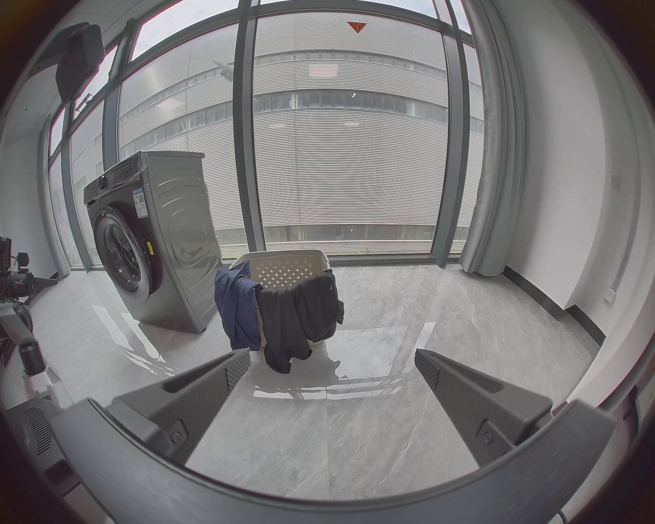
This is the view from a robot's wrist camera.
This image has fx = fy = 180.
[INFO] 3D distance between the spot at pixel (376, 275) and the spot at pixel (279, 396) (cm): 96.9
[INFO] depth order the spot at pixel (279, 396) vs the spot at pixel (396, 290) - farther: spot at pixel (396, 290)
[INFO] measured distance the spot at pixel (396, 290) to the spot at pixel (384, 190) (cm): 72.3
